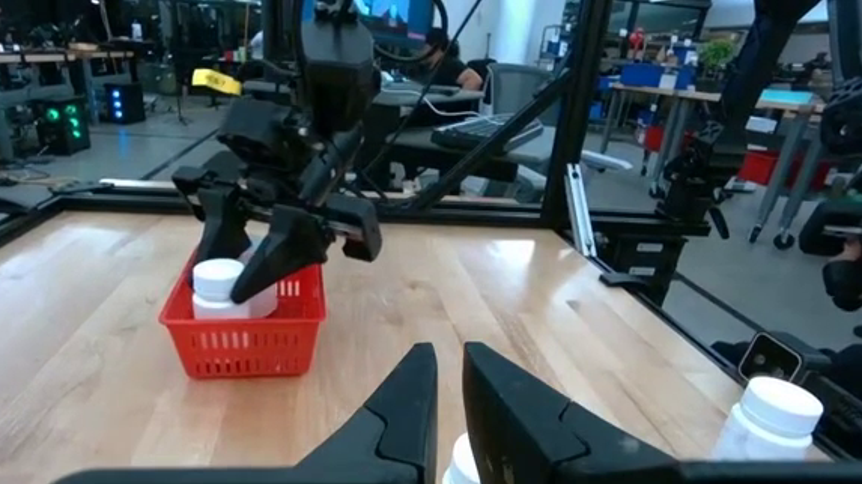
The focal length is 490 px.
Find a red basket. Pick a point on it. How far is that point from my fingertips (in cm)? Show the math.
Where the fingertips would meet: pixel (444, 357), depth ≈ 11.0 cm
Red basket: pixel (261, 347), depth ≈ 35.3 cm
Ahead = object depth − fingertip depth = 35.3 − 11.0 = 24.3 cm
Right of the fingertips ≈ -11.1 cm
Down from the fingertips ≈ 3.6 cm
Straight-line distance = √(ahead² + right² + down²) = √(24.3² + (-11.1)² + 3.6²) = 27.0 cm
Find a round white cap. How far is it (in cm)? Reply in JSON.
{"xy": [784, 409], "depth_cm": 27.1}
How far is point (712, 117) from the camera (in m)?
0.75
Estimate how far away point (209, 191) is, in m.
0.38
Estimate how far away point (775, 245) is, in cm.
338.6
